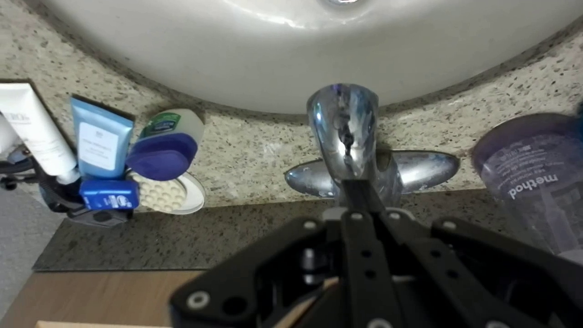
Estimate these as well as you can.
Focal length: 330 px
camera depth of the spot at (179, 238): 37.9 cm
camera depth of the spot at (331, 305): 8.6 cm
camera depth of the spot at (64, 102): 29.1 cm
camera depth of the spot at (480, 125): 26.4 cm
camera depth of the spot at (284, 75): 28.8 cm
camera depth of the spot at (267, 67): 28.8 cm
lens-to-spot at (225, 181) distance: 35.5 cm
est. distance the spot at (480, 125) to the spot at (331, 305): 23.5 cm
